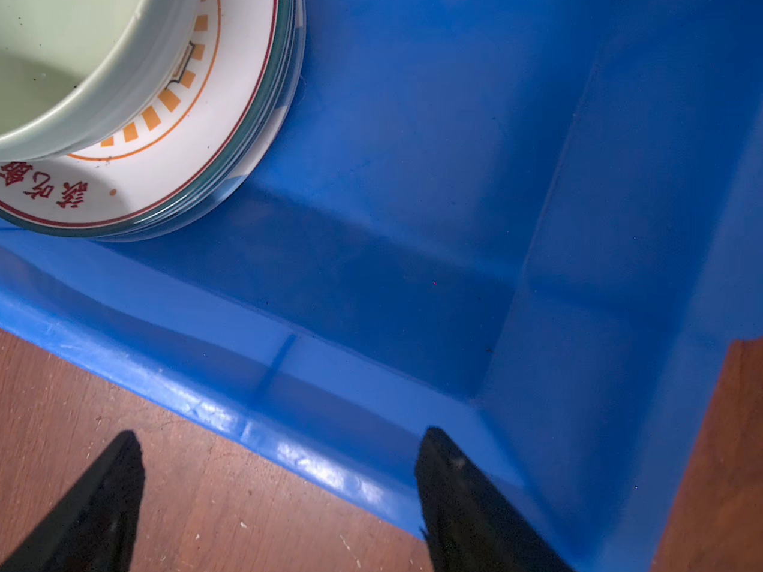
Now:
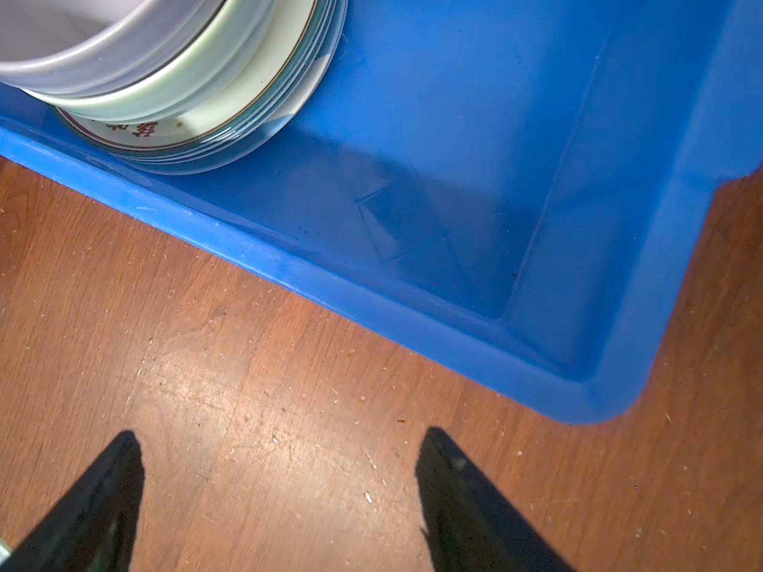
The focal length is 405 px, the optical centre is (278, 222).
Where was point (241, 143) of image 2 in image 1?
[190, 211]
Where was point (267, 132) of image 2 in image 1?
[218, 197]
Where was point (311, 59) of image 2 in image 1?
[266, 115]
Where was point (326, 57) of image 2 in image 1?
[283, 108]
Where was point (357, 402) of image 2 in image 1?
hidden
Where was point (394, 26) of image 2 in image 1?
[357, 67]
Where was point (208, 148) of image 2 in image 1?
[149, 224]
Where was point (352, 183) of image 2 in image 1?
[316, 247]
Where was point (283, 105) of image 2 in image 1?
[236, 166]
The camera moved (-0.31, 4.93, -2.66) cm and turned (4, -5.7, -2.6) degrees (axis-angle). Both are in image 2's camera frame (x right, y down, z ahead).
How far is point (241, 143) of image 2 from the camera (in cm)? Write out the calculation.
Same point in image 1: (190, 211)
Lens distortion: small
Without the rotation = (190, 211) rotated by (-4, 5.7, 2.6) degrees = (231, 236)
Disparity in y = 236 − 143 = 93 px
Pixels from centre = 236 − 222 = 14 px
Depth = (focal length × move down − pixels from centre × move ahead) ÷ disparity = (405 × 4.93 − 14 × (-2.66)) ÷ 93 = (1996.65 − (-37.24)) ÷ 93 = 2033.89 ÷ 93 = 21.9 cm
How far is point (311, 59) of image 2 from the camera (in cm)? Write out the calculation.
Same point in image 1: (266, 115)
Lens distortion: small, but non-square pixels can throw off triangulation
Estimated depth ≈ 21.3 cm
